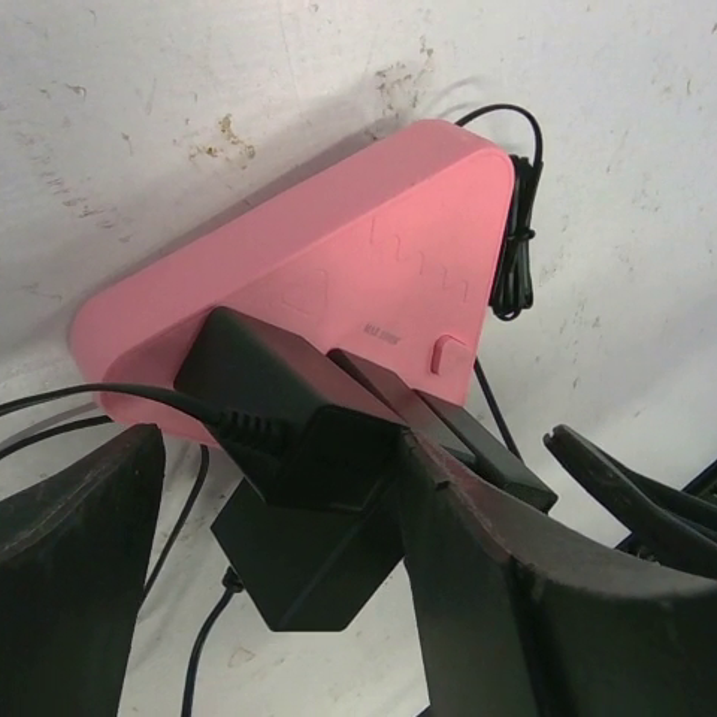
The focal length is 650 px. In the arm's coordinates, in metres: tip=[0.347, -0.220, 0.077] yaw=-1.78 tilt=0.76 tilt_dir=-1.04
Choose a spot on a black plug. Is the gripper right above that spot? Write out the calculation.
Black plug: at (268, 381)
Where the gripper would land: (277, 439)
Gap right in the picture ≈ -0.002 m
Gap up in the picture ≈ 0.015 m
Picture right, in the arm's axes = (cos(yaw), sin(yaw)) = (cos(-1.78), sin(-1.78)) = (-0.208, -0.978)
Picture up, in the arm's axes = (-sin(yaw), cos(yaw)) = (0.978, -0.208)
Move = gap right · picture right + gap up · picture up = -0.002 · (-0.208, -0.978) + 0.015 · (0.978, -0.208) = (0.015, -0.001) m
Target = tip + move = (0.347, -0.220) + (0.015, -0.001) = (0.362, -0.221) m
Distance to move = √(0.015² + (-0.001)²) = 0.015 m
Lined up (within 0.02 m)? 0.015 < 0.02, so yes
